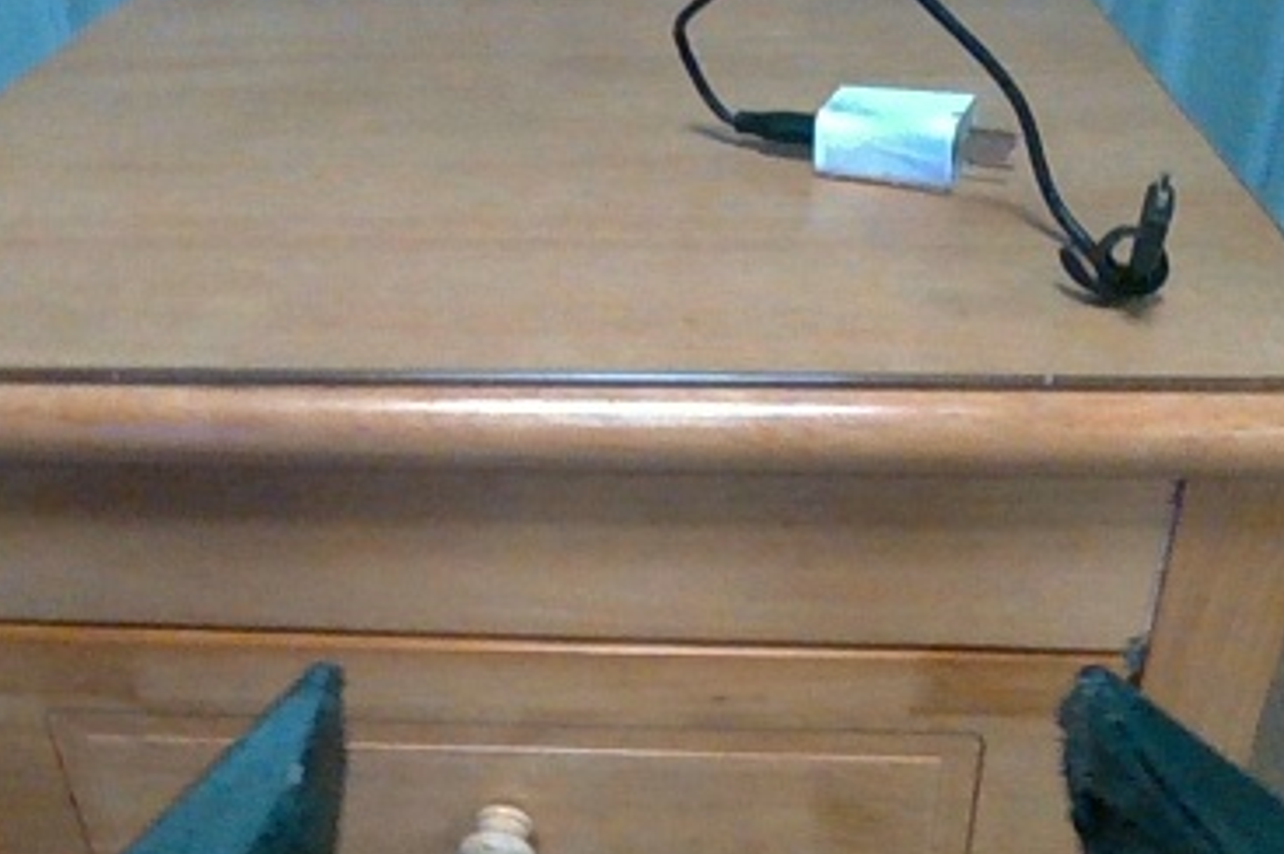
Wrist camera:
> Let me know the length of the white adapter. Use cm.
5 centimeters.
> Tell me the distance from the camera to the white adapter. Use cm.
Its depth is about 45 centimeters.
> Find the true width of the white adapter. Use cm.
Approximately 3 centimeters.
